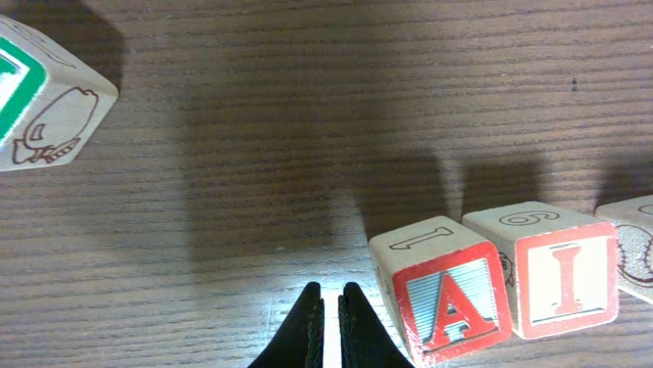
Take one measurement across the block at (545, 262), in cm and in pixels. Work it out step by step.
Physical span ≈ 4.2 cm
Opposite edges: (534, 201), (559, 333)
Span in pixels = √((559 − 534)² + (333 − 201)²) = 134 px
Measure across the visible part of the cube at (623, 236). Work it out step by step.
Physical span ≈ 3.1 cm
Opposite edges: (623, 201), (623, 289)
Span in pixels = 289 − 201 = 88 px
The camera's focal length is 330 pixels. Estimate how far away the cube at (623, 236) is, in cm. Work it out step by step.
Distance = focal length × physical span ÷ span in pixels = 330 × 3.1 ÷ 88 = 11.6 cm
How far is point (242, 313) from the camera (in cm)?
11.5
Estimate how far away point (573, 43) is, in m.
0.11
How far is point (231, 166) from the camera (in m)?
0.11
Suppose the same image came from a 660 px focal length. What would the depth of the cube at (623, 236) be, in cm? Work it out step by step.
Distance = focal length × physical span ÷ span in pixels = 660 × 3.1 ÷ 88 = 23.2 cm
